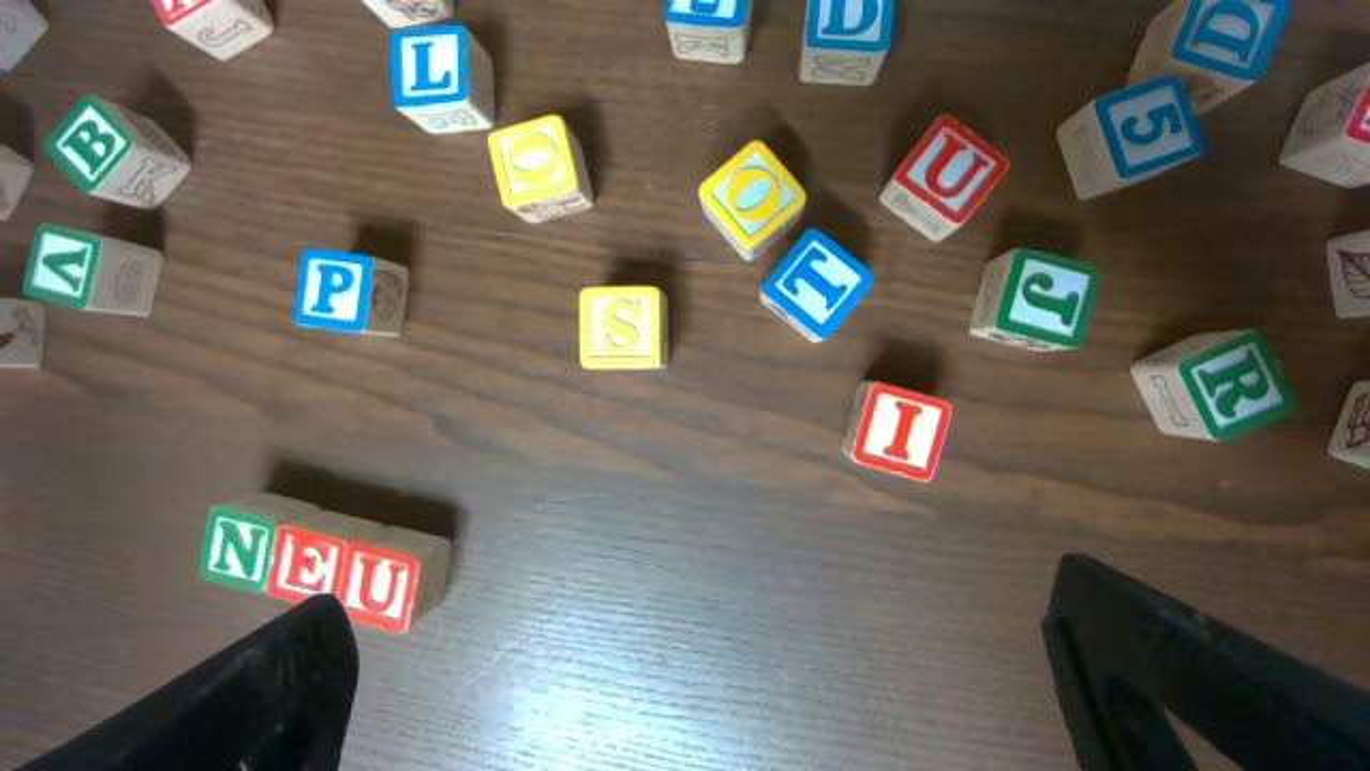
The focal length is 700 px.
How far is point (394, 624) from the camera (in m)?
0.266
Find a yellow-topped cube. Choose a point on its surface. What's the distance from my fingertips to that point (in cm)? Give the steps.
Where the fingertips would meet: pixel (676, 637), depth ≈ 9.5 cm
Yellow-topped cube: pixel (621, 309), depth ≈ 25.7 cm
Forward = object depth - fingertip depth = 25.7 - 9.5 = 16.2 cm
Right of the fingertips ≈ -2.1 cm
Down from the fingertips ≈ -6.2 cm
Straight-line distance = √(forward² + right² + down²) = √(16.2² + (-2.1)² + (-6.2)²) = 17.5 cm
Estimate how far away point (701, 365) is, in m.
0.284
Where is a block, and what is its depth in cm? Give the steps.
Location: (112, 148)
Edge pixels: (88, 191), (148, 119)
Size in pixels = √((148 - 88)² + (191 - 119)²) = 94 px
Real size ≈ 3.9 cm
Depth = focal length · real size / size in pixels = 700 · 3.9 / 94 = 29.0 cm
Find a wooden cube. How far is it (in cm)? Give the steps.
Location: (949, 174)
Edge pixels: (910, 153), (977, 207)
Size in pixels = √((977 - 910)² + (207 - 153)²) = 86 px
Real size ≈ 3.0 cm
Depth = focal length · real size / size in pixels = 700 · 3.0 / 86 = 24.4 cm
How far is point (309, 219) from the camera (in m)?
0.301
